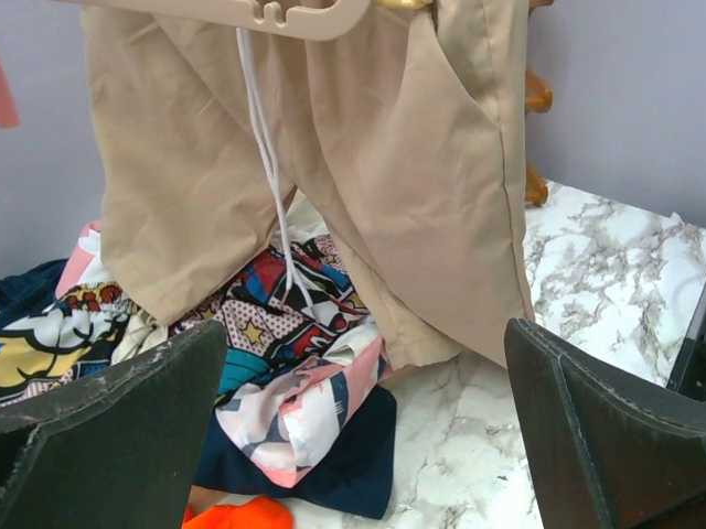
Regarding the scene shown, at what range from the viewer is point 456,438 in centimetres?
45.2

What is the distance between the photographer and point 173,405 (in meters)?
0.114

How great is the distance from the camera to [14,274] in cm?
68.0

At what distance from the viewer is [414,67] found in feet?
0.885

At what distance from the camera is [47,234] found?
0.690m

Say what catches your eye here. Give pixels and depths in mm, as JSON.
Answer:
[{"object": "hanging shorts", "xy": [393, 165], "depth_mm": 320}]

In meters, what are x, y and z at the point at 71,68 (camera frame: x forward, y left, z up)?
(0.627, 0.353, 0.246)

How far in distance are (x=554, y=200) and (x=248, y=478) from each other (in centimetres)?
61.2

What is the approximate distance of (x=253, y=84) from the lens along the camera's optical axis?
359 millimetres

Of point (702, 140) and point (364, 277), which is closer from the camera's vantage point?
point (364, 277)

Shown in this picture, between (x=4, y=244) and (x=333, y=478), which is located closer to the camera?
(x=333, y=478)

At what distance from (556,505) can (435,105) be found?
0.727 ft

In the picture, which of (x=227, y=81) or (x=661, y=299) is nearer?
(x=227, y=81)

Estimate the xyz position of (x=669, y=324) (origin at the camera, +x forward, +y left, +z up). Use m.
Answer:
(0.534, -0.376, -0.072)

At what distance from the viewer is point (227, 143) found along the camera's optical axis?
452mm

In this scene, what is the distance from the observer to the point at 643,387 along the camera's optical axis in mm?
85

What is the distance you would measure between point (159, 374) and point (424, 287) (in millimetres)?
278

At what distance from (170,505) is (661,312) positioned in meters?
0.607
